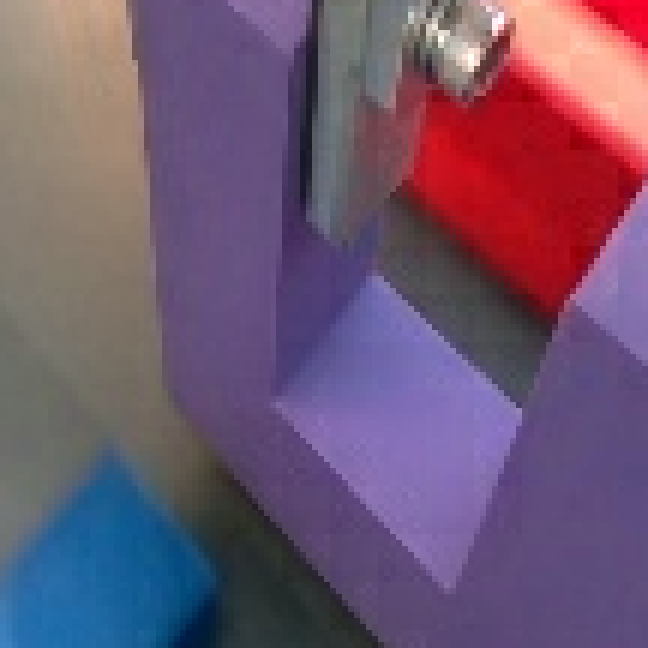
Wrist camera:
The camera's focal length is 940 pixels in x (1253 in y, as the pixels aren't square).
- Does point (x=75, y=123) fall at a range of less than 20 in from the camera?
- yes
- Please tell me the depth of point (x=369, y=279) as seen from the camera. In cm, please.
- Depth: 19.5 cm.
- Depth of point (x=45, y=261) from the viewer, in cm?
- Depth: 23.7 cm.
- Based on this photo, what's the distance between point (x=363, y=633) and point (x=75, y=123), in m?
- Roughly 0.131 m in a straight line.
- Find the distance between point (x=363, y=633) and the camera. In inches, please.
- Roughly 8.2 in.
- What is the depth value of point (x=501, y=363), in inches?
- I'd say 9.4 in.
